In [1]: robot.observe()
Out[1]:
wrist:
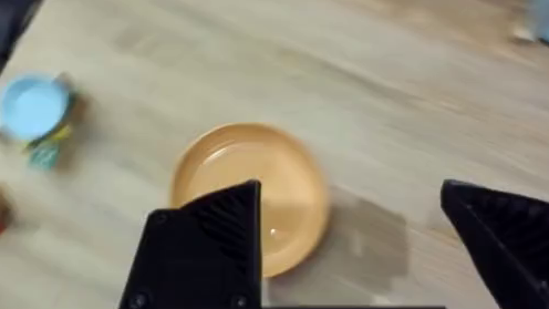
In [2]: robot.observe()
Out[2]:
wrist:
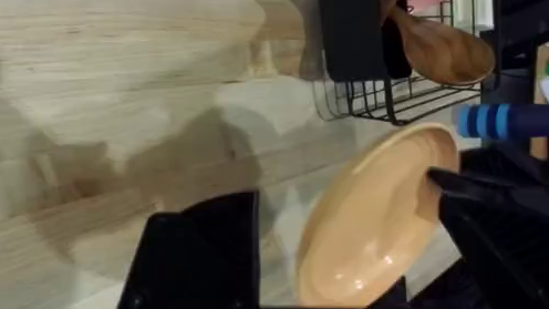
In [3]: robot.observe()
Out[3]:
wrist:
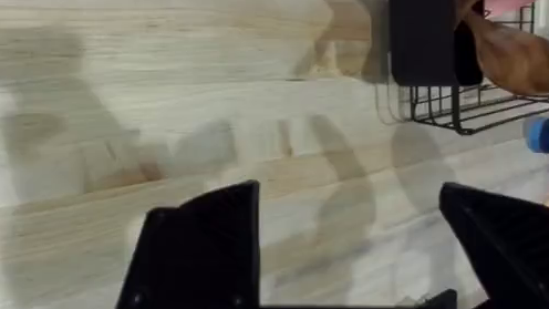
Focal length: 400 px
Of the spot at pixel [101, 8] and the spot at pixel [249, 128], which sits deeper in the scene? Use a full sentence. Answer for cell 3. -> Measured from the camera, the farther of the spot at pixel [101, 8] and the spot at pixel [249, 128] is the spot at pixel [249, 128].
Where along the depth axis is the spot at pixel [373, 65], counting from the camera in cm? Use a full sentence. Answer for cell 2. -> From the lens, the spot at pixel [373, 65] is about 47.6 centimetres away.
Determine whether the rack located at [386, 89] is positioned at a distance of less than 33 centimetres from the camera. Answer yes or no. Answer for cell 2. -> no
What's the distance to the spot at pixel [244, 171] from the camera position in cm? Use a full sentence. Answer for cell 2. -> In camera coordinates, the spot at pixel [244, 171] has a depth of 49.1 centimetres.
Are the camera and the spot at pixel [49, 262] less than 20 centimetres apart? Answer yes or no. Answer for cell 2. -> no
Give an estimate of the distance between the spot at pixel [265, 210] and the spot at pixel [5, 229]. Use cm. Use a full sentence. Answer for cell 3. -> The spot at pixel [265, 210] and the spot at pixel [5, 229] are 25.9 centimetres apart.
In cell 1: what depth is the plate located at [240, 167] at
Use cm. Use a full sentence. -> As far as I can tell, the plate located at [240, 167] is 48.6 centimetres from the camera.
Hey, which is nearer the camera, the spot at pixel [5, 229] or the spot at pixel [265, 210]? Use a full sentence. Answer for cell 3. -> From the camera's viewpoint, the closer of the spot at pixel [5, 229] and the spot at pixel [265, 210] is the spot at pixel [5, 229].
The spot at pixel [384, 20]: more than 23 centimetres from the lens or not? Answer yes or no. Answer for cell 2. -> yes
